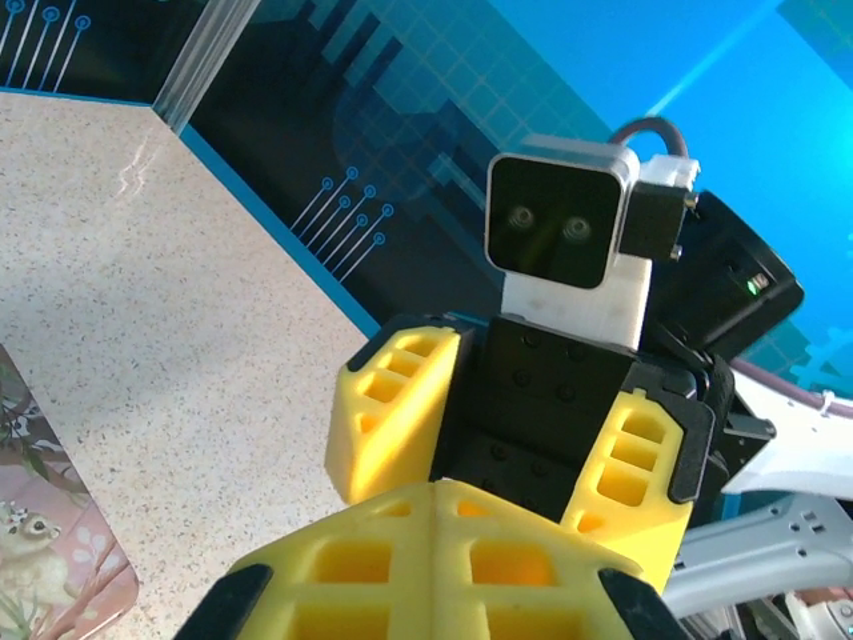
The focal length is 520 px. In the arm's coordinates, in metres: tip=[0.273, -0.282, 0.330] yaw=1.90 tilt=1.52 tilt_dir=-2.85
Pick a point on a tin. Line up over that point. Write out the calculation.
Tin: pixel (40, 534)
Going straight down, the gripper lands: below the picture
Gap right in the picture ≈ -0.054 m
Gap up in the picture ≈ 0.096 m
Picture right, in the arm's axes = (cos(yaw), sin(yaw)) = (cos(1.90), sin(1.90)) = (-0.323, 0.946)
Picture up, in the arm's axes = (-sin(yaw), cos(yaw)) = (-0.946, -0.323)
Move = gap right * picture right + gap up * picture up = -0.054 * (-0.323, 0.946) + 0.096 * (-0.946, -0.323) = (-0.073, -0.082) m
Goal = tip + move = (0.273, -0.282) + (-0.073, -0.082) = (0.200, -0.364) m
Distance to move = sqrt((-0.073)^2 + (-0.082)^2) = 0.110 m
Lined up to begin with (within 0.02 m)? 0.110 >= 0.02, so no
